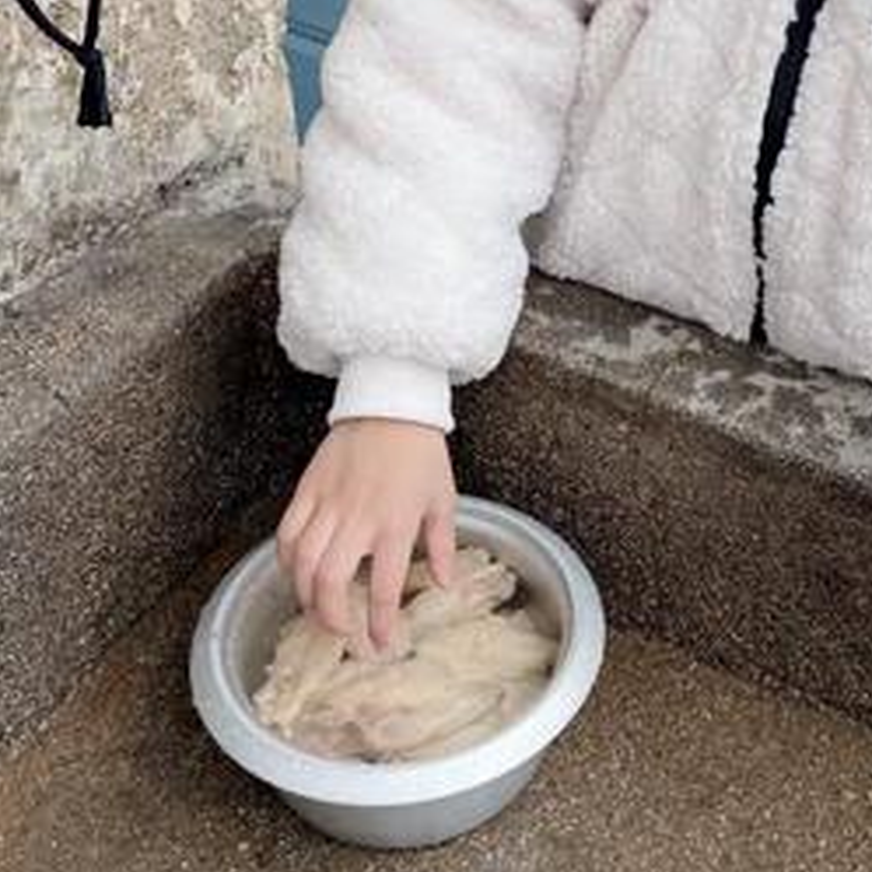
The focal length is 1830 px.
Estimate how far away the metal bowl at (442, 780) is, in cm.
127.1
